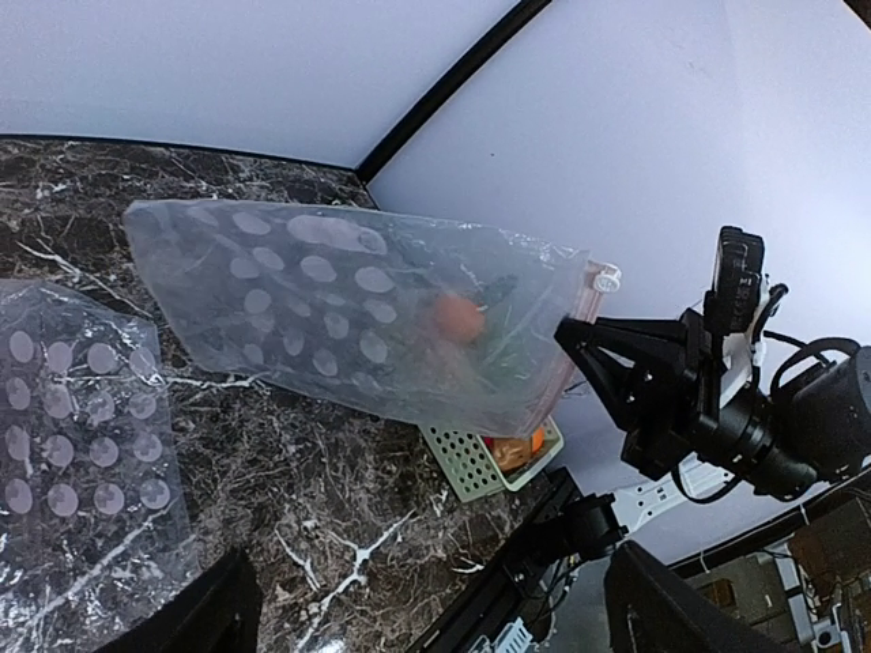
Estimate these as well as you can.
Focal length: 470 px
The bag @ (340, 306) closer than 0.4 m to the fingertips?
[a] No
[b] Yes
b

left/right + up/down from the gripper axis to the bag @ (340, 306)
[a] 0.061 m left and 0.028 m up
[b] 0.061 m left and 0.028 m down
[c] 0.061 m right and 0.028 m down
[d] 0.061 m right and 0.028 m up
b

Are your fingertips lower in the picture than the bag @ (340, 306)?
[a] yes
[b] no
a

